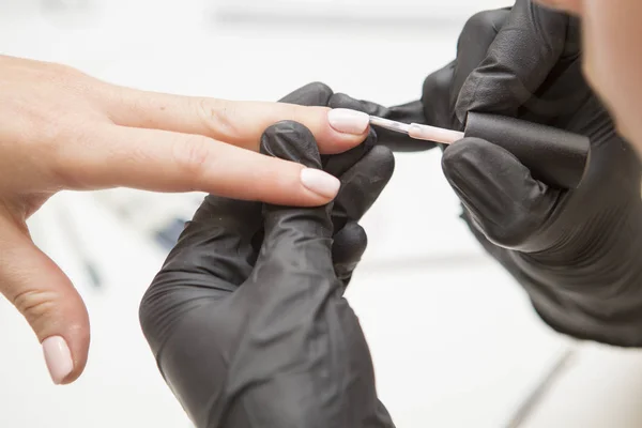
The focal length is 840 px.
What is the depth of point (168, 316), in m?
0.223
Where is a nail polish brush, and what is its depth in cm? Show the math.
Pixel: (518, 140)
Endpoints: (370, 117), (586, 159)
Size in the image = sqrt((586 - 370)**2 + (159 - 117)**2) = 220 px
Physical size ~ 6.2 cm
Depth = focal length * physical size / size in the image = 840 * 6.2 / 220 = 23.7 cm
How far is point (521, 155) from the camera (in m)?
0.237
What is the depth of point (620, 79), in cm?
17.2
